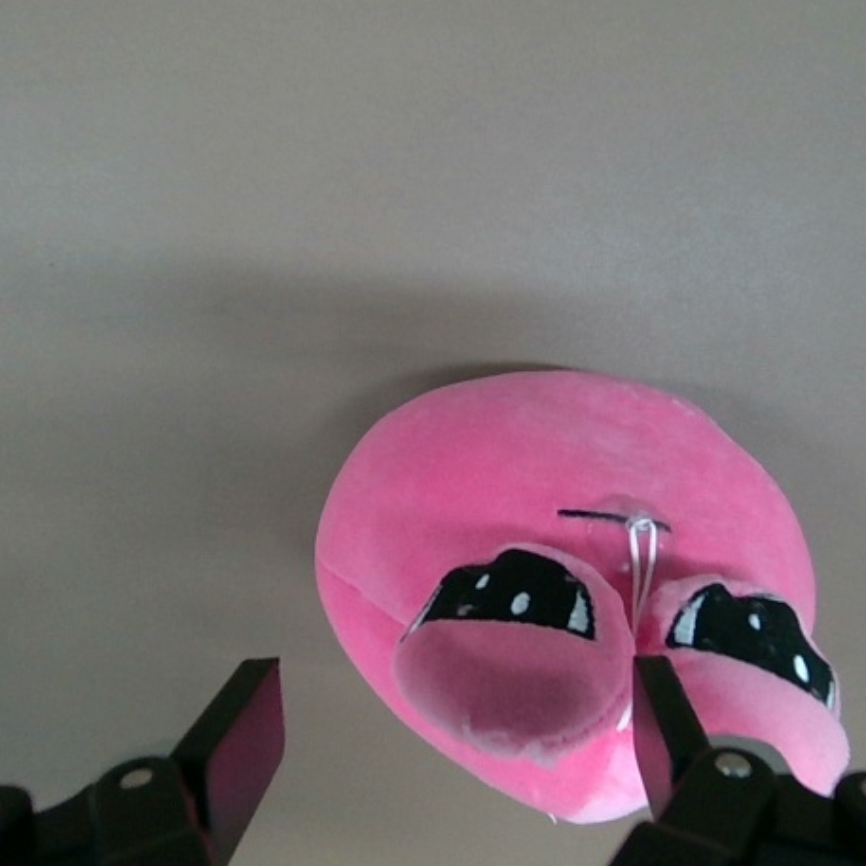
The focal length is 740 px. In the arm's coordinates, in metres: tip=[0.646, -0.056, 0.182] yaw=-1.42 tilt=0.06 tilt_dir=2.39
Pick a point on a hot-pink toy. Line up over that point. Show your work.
Hot-pink toy: at (531, 529)
Going straight down, the gripper lands at: (461, 654)
Gap right in the image ≈ 0.017 m
Gap up in the image ≈ 0.018 m
Image right, in the arm's axes = (cos(yaw), sin(yaw)) = (cos(-1.42), sin(-1.42)) = (0.150, -0.989)
Image up, in the arm's axes = (-sin(yaw), cos(yaw)) = (0.989, 0.150)
Move = gap right × image right + gap up × image up = 0.017 × (0.150, -0.989) + 0.018 × (0.989, 0.150) = (0.020, -0.014) m
Target = tip + move = (0.646, -0.056) + (0.020, -0.014) = (0.666, -0.070) m
Distance to move = √(0.020² + (-0.014)²) = 0.024 m
Lined up to begin with (within 0.02 m)? 0.024 ≥ 0.02, so no
